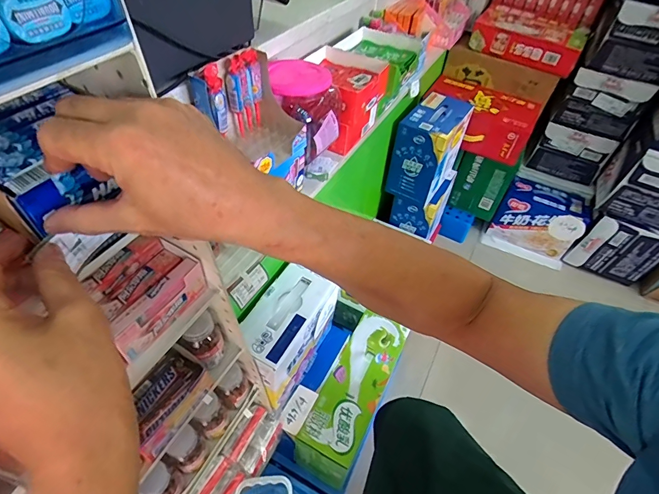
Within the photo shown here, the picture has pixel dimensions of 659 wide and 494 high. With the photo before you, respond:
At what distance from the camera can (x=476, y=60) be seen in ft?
4.055

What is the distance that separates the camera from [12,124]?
27.1cm

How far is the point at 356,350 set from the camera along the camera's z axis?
0.846 metres

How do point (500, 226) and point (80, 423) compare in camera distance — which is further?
point (500, 226)

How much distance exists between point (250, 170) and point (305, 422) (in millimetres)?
622

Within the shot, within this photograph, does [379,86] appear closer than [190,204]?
No

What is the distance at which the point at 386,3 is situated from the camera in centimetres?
95.7

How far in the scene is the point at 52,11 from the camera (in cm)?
19.7

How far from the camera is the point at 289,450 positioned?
875mm

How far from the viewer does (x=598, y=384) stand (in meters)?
0.250

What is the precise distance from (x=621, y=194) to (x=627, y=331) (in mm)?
1219

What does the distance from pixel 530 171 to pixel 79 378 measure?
5.197 feet

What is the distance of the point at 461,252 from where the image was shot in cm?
152.3

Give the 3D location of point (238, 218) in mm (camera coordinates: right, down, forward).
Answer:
(-58, -18, 240)

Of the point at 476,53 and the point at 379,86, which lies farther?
the point at 476,53

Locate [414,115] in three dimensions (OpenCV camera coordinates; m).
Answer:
(0.231, -0.359, 1.030)

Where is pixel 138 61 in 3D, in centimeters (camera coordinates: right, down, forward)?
(-13.0, -12.6, 25.7)

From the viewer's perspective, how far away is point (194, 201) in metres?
0.223

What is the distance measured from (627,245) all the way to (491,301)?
1.284m

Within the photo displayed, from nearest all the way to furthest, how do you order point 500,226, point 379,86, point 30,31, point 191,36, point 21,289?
point 30,31 → point 21,289 → point 191,36 → point 379,86 → point 500,226

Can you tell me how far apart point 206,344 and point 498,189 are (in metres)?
1.190

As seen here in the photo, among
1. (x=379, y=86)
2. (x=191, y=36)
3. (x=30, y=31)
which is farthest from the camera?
(x=379, y=86)

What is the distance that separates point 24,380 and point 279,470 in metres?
0.804
